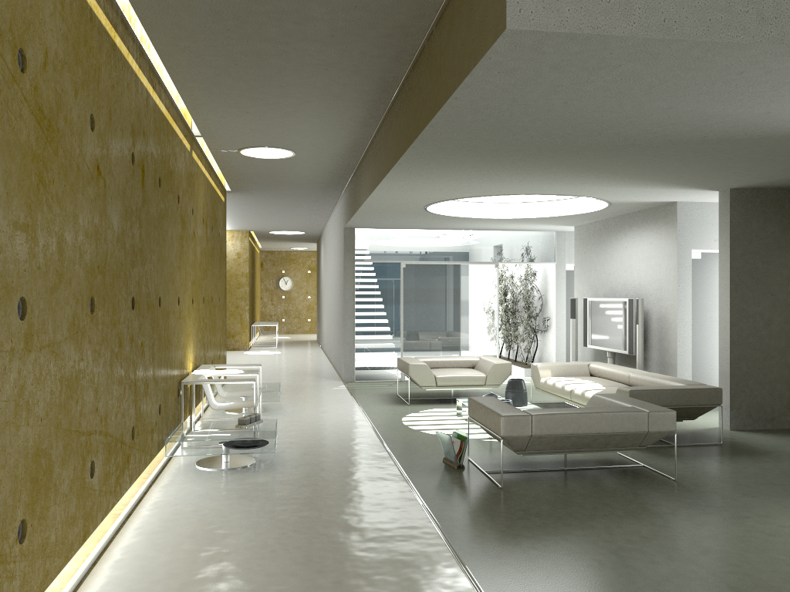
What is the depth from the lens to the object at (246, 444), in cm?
600.5
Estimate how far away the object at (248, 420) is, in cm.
636.0
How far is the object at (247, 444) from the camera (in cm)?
600.5
